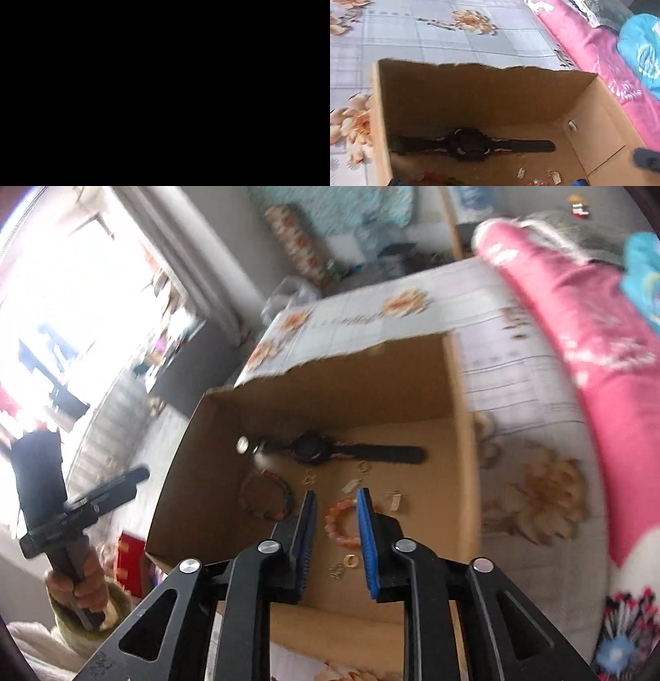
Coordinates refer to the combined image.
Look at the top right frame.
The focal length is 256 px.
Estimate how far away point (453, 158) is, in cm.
30.2
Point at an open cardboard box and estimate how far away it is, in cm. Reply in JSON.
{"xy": [589, 105], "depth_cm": 36.1}
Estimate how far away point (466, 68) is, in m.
0.25
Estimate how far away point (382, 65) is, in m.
0.21
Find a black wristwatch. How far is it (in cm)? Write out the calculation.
Location: (468, 145)
Edge pixels: (473, 128), (473, 162)
Span in pixels = 162 - 128 = 34 px
Physical span ~ 4.3 cm
Distance = focal length * physical span / span in pixels = 256 * 4.3 / 34 = 32.4 cm
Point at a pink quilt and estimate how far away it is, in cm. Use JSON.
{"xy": [572, 21], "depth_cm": 64.7}
